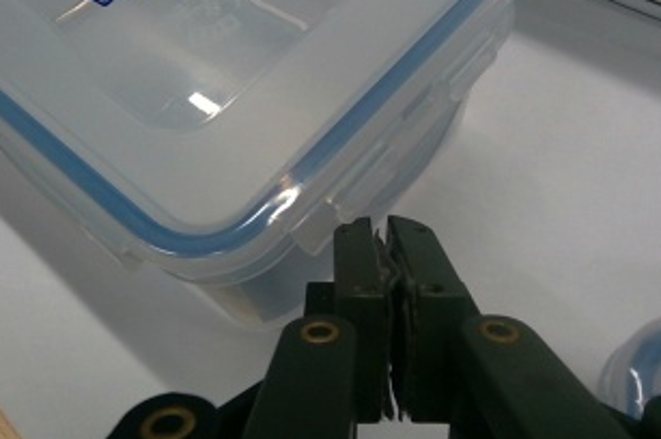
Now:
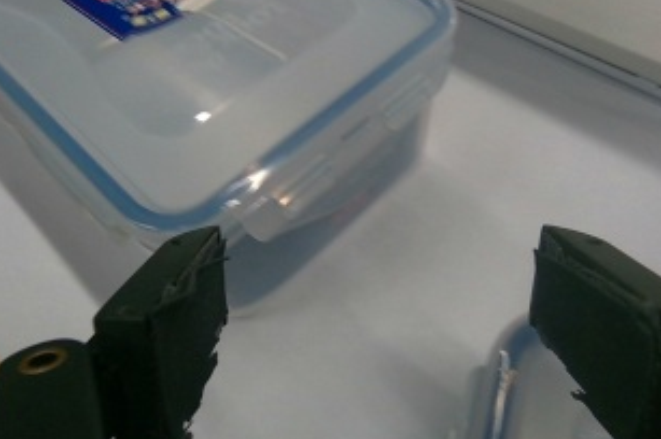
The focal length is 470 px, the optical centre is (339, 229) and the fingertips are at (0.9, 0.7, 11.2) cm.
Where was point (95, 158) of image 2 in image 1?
[92, 164]
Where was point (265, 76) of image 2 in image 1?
[288, 49]
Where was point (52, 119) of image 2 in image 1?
[30, 116]
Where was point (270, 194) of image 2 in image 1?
[322, 198]
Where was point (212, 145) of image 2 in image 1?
[240, 139]
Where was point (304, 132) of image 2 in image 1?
[353, 115]
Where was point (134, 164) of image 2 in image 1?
[143, 170]
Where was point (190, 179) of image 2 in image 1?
[218, 186]
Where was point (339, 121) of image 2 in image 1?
[392, 98]
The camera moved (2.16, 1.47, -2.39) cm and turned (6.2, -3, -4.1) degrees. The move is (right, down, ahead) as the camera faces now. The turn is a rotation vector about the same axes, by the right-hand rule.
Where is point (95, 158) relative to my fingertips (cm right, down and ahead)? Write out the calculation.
Match in image 1: (92, 164)
Lens distortion: small
Corrected for the turn = (92, 164) rotated by (-6.2, 3, 4.1) degrees = (128, 200)
Parallax in y = 200 − 158 = 42 px
Pixels from centre = 200 − 229 = -29 px
Depth = (focal length × move down − pixels from centre × move ahead) / parallax = (470 × 1.47 − (-29) × (-2.39)) / 42 = (690.9 − 69.31) / 42 = 621.59 / 42 = 14.8 cm
Right of the camera = (x − centre x) × depth / focal length = (95 − 339) × 14.8 / 470 = -7.7 cm
Down from the camera = (y − centre y) × depth / focal length = (158 − 229) × 14.8 / 470 = -2.2 cm
Offset = (right, down, depth) − fingertips = (-7.7, -2.2, 14.8) − (0.9, 0.7, 11.2) = (-8.6, -2.9, 3.6) cm
Would closing now pinch that exact spot? no
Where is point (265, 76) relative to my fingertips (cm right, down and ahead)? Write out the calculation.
Match in image 1: (288, 49)
Lens distortion: small
Corrected for the turn = (288, 49) rotated by (-6.2, 3, 4.1) degrees = (325, 104)
Parallax in x = 325 − 265 = 60 px
Pixels from centre = 325 − 339 = -14 px
Depth = (focal length × move right − pixels from centre × move ahead) / parallax = (470 × 2.16 − (-14) × (-2.39)) / 60 = (1015.2 − 33.46) / 60 = 981.74 / 60 = 16.4 cm
Right of the camera = (x − centre x) × depth / focal length = (265 − 339) × 16.4 / 470 = -2.6 cm
Down from the camera = (y − centre y) × depth / focal length = (76 − 229) × 16.4 / 470 = -5.3 cm
Offset = (right, down, depth) − fingertips = (-2.6, -5.3, 16.4) − (0.9, 0.7, 11.2) = (-3.5, -6.0, 5.2) cm
Would closing now pinch that exact spot? no
